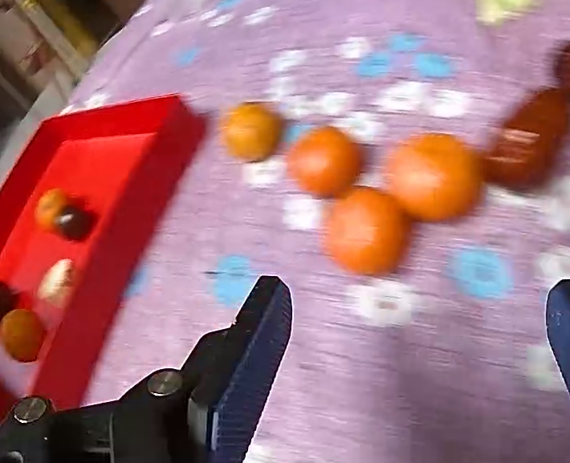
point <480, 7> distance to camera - 24 cm
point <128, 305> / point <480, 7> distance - 27 cm
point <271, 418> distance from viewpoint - 19 cm
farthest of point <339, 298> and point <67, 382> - point <67, 382>
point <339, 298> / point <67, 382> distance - 17 cm
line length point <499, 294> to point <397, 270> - 4 cm
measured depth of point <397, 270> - 19 cm
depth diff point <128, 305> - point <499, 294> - 11 cm
